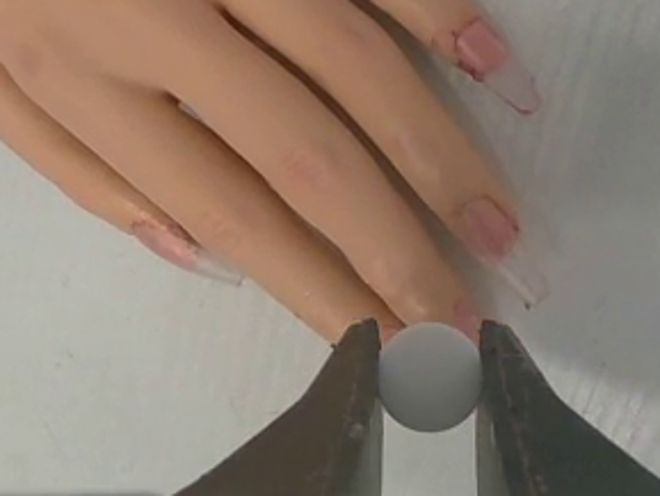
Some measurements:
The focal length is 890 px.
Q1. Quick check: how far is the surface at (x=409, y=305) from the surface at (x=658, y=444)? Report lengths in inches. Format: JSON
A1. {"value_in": 2.2}

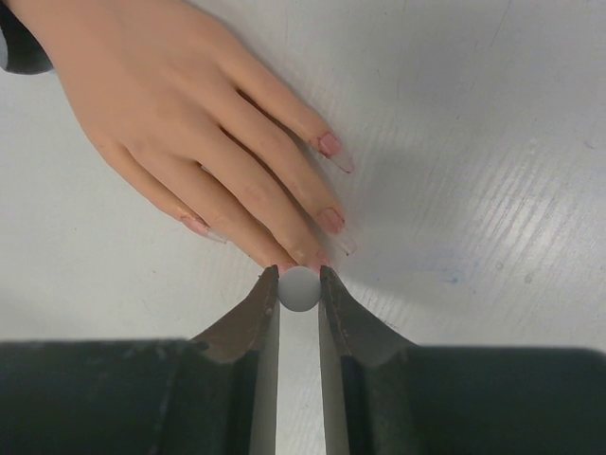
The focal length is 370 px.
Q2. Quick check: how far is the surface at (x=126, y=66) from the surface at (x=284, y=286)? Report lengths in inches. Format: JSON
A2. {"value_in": 4.4}

